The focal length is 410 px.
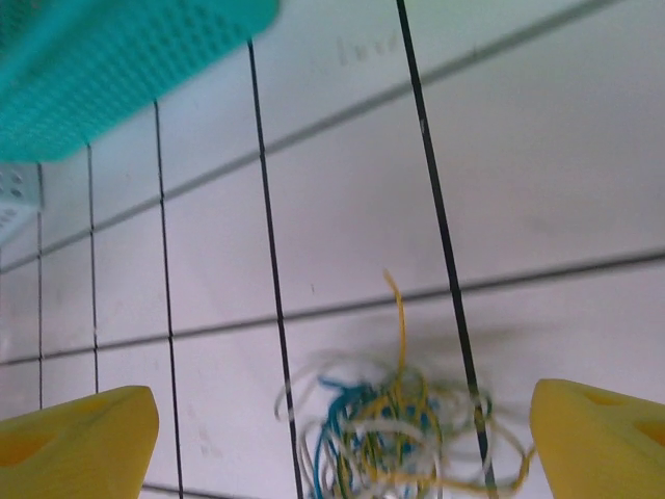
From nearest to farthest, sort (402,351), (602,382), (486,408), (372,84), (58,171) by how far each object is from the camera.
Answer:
(602,382) < (486,408) < (402,351) < (372,84) < (58,171)

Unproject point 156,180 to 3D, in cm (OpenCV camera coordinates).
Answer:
(-13.1, -5.5, 30.5)

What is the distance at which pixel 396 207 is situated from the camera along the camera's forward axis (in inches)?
7.74

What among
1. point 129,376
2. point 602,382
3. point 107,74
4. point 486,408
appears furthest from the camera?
point 129,376

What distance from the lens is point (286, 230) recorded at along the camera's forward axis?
0.764 feet

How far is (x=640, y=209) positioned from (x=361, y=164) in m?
0.119

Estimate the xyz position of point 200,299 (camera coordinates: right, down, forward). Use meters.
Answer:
(-0.086, 0.030, 0.268)

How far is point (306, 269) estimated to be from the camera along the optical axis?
0.223 meters

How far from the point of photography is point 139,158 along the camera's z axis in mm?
319

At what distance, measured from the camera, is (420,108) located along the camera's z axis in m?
0.194

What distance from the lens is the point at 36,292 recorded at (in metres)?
0.400

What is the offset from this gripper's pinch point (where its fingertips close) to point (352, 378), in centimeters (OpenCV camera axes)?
(0.8, 2.7, 10.9)

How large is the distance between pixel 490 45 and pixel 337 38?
0.085 meters

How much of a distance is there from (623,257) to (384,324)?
9.9 centimetres

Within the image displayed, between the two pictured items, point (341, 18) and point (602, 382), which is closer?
point (602, 382)

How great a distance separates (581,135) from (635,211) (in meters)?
0.035

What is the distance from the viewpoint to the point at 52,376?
37.0cm

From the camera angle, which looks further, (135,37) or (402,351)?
(135,37)

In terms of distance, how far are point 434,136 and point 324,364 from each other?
4.90 inches

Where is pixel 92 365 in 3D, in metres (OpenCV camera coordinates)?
(-0.197, 0.092, 0.334)

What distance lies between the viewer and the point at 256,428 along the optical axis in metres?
0.233

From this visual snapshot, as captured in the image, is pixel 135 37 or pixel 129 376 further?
pixel 129 376

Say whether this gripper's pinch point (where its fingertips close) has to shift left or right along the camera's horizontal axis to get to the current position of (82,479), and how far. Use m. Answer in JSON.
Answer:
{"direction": "left", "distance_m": 0.044}

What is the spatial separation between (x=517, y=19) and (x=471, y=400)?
162 millimetres

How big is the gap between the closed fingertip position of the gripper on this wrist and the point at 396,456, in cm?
8.9

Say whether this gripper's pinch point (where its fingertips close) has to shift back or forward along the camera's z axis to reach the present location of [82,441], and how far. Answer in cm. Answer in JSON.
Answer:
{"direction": "back", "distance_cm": 2.5}

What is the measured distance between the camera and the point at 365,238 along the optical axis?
0.671 ft
